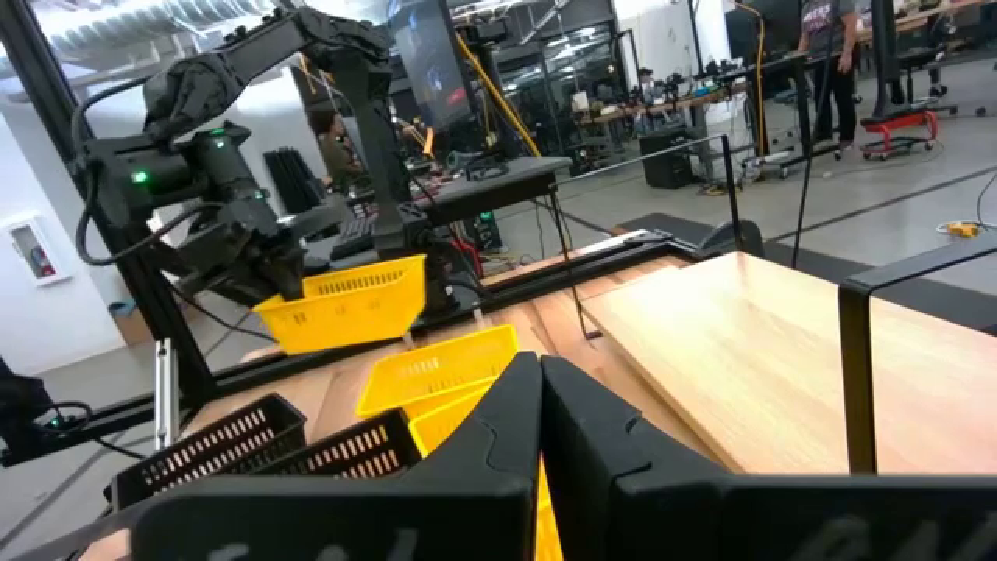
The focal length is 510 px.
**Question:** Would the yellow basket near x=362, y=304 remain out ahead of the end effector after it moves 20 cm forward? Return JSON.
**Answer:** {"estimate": true}

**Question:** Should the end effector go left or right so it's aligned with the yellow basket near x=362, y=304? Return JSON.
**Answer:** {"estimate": "left"}

